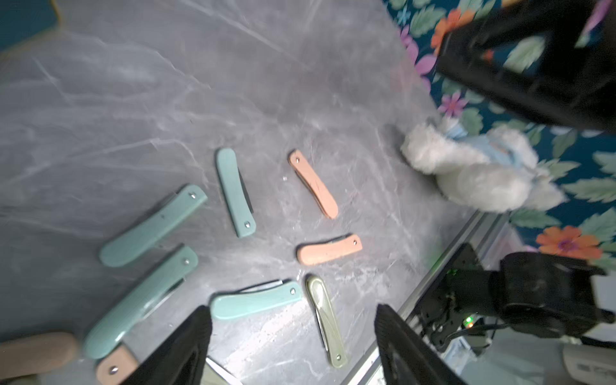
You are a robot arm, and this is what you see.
farther of the olive knife at x=325, y=320 and the point at x=359, y=139 = the point at x=359, y=139
closer to viewer the point at x=339, y=192 vs the mint-teal knife at x=254, y=302 = the mint-teal knife at x=254, y=302
the point at x=488, y=189 range from camera = 29.7 centimeters
greater camera distance (the point at x=486, y=262, the point at x=89, y=154) = the point at x=486, y=262
the point at x=256, y=227 camera depth = 24.6 centimeters
the point at x=271, y=258 observed depth = 24.8 centimeters
